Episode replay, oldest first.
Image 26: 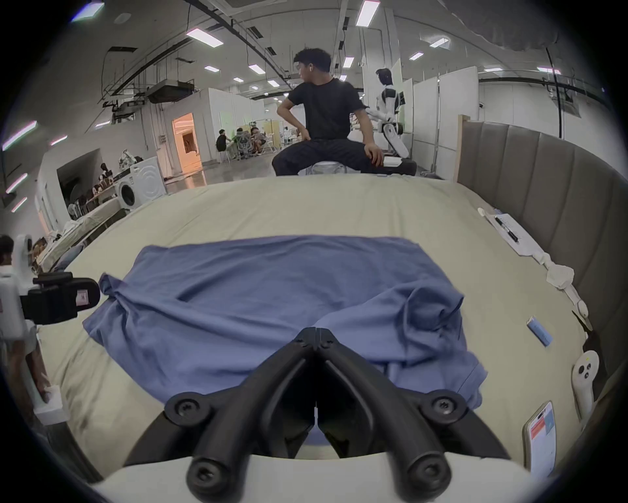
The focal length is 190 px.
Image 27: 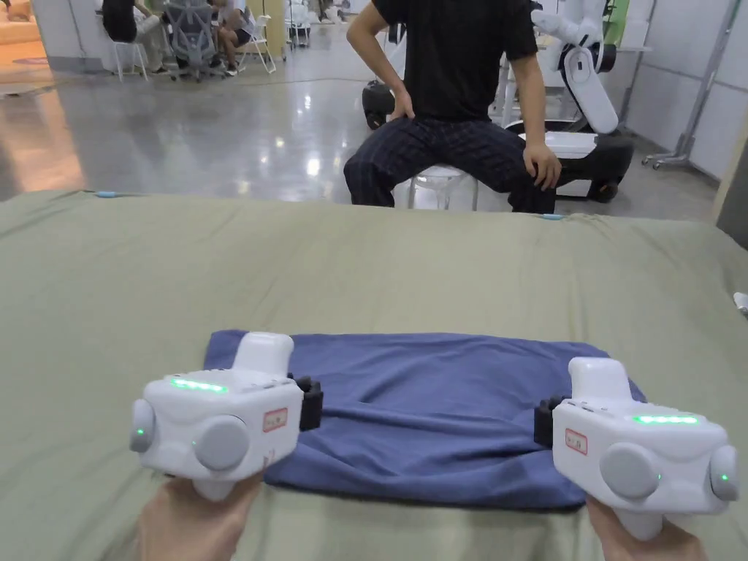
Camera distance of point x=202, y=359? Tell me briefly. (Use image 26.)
The range from the camera to point x=202, y=359 is 0.17 m.
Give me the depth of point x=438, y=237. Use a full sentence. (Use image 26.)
The distance from the camera to point x=438, y=237 comes out to 0.35 m.
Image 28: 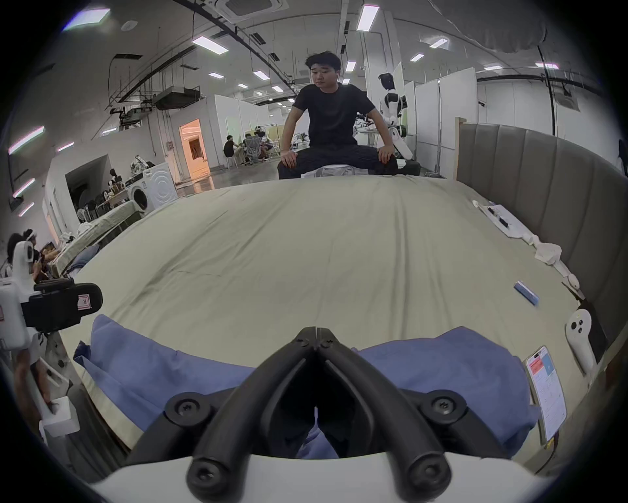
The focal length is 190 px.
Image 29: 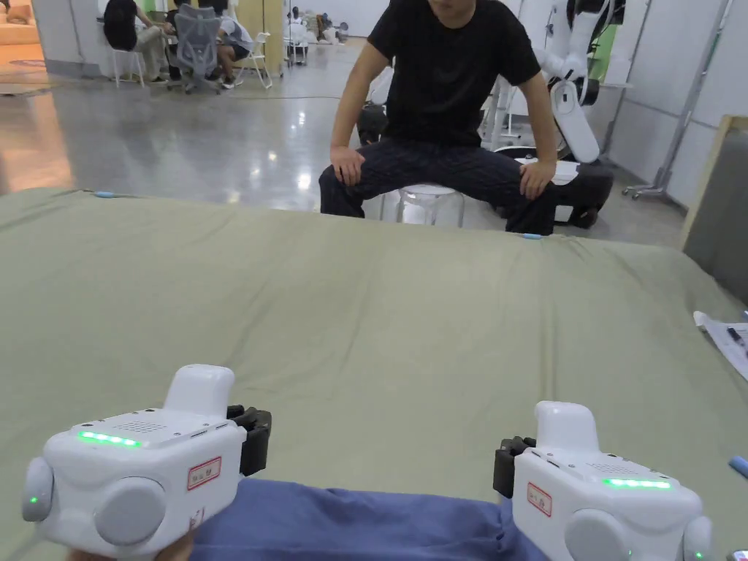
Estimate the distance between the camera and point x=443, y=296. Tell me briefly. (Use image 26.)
Looking through the camera, point x=443, y=296 is about 0.17 m away.
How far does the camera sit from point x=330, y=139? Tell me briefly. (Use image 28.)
The distance from the camera to point x=330, y=139 is 1.24 m.
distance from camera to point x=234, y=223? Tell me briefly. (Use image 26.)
Point x=234, y=223 is at a depth of 0.46 m.
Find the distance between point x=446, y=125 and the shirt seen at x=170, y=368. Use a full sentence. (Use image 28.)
The 3D distance between point x=446, y=125 and the shirt seen at x=170, y=368 comes to 3.62 m.
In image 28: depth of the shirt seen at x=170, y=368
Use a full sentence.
Seen from the camera, the shirt seen at x=170, y=368 lies at a depth of 0.17 m.
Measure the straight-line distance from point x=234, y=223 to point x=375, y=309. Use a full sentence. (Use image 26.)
The actual distance between point x=234, y=223 and point x=375, y=309 is close to 0.41 m.
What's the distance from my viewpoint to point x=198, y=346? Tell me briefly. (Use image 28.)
The z-distance from the camera to point x=198, y=346 is 0.21 m.
